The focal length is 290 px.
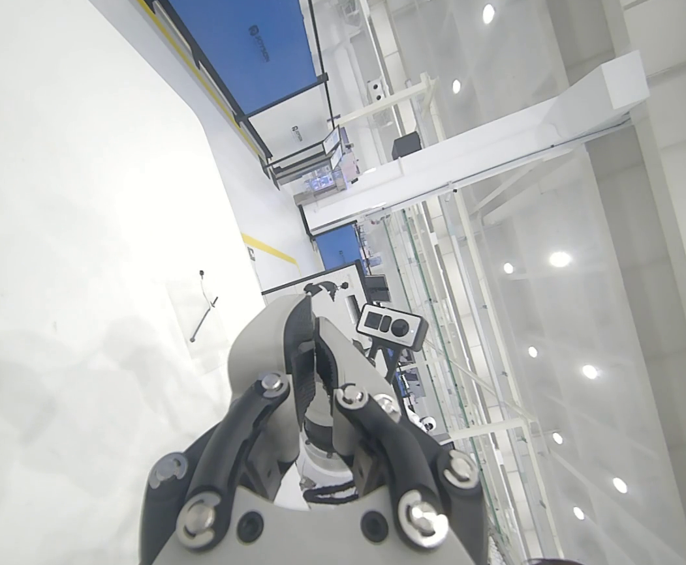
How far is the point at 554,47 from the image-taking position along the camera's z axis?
3.31m

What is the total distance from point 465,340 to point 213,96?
4.25m

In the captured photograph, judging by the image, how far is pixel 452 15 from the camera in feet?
13.37

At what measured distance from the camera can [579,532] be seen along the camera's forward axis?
3891 mm

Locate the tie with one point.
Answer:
(323, 289)

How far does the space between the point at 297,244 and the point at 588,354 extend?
346.8 cm

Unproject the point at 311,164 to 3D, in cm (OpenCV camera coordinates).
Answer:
(-32.7, -109.0, 282.4)

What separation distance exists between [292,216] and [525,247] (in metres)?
2.94

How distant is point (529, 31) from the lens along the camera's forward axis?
135.77 inches

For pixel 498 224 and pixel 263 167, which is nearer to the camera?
pixel 263 167

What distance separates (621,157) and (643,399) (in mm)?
2360

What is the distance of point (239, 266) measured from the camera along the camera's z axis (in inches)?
19.91

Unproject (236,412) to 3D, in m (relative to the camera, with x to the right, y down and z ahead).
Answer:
(-0.031, 0.038, 0.077)

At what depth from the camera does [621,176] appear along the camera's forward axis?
313.1 cm

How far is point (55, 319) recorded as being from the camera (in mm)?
182

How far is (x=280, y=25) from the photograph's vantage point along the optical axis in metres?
1.83

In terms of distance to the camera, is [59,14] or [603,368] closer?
[59,14]

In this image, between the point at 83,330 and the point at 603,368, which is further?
the point at 603,368
